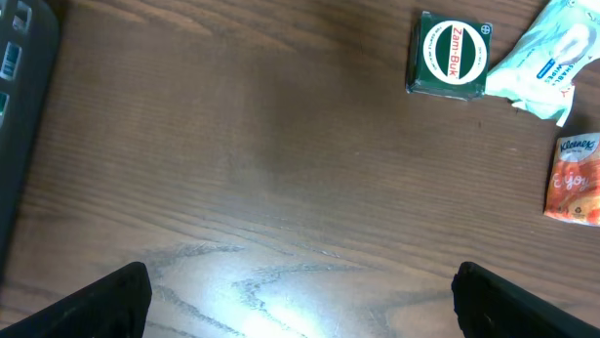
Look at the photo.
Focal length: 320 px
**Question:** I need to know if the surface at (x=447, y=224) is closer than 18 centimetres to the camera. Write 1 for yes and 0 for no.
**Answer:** 0

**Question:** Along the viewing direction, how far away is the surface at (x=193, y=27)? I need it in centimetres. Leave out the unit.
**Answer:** 28.8

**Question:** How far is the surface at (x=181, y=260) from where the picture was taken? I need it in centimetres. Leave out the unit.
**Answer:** 27.4

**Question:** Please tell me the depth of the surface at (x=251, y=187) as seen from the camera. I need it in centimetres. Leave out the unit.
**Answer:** 28.0

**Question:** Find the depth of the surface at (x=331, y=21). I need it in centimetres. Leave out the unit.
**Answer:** 29.2

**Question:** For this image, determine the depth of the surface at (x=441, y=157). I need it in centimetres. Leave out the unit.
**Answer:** 28.5

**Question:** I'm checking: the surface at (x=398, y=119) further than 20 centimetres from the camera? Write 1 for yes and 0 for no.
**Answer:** 1

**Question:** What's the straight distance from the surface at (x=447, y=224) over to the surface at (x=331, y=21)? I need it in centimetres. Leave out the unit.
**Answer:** 21.2

